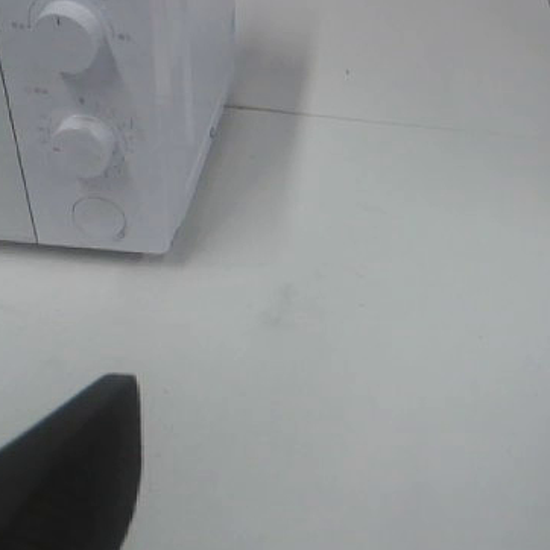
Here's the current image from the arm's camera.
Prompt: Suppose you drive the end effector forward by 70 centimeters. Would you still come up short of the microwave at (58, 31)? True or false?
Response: False.

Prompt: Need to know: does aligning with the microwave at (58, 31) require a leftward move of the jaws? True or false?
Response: True.

